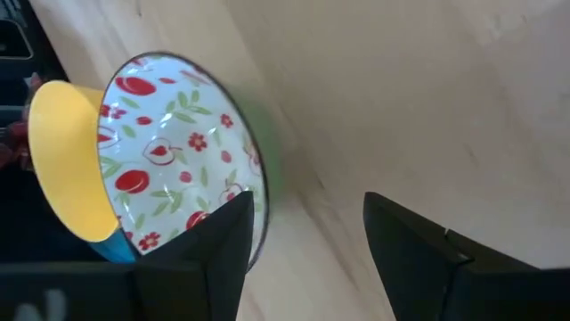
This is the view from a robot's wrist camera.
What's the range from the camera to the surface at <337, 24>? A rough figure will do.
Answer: ~16 centimetres
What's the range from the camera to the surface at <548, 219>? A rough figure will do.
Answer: ~12 centimetres
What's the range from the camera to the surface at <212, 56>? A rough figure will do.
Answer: ~21 centimetres
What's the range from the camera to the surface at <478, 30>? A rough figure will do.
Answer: ~12 centimetres
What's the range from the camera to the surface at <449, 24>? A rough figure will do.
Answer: ~13 centimetres
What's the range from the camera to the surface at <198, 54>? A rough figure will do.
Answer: ~22 centimetres
